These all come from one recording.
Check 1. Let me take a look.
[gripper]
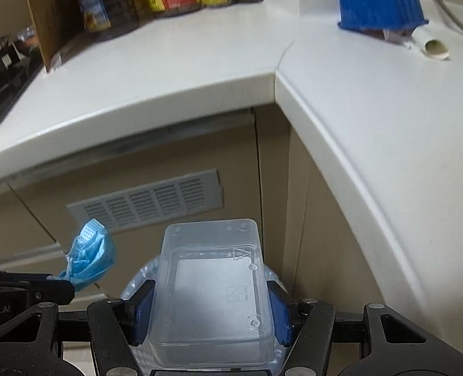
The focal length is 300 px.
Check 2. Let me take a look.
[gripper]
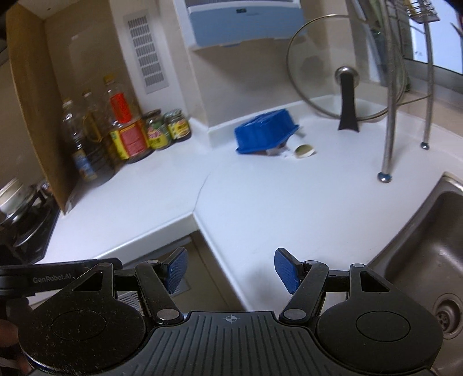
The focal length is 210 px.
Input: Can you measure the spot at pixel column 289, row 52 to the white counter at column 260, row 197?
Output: 45.2 cm
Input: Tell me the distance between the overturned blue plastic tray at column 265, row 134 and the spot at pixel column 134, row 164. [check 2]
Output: 41.7 cm
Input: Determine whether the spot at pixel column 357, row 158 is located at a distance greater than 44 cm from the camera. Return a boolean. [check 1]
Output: false
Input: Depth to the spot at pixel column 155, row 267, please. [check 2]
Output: 9.8 cm
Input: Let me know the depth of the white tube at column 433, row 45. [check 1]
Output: 33.2 cm
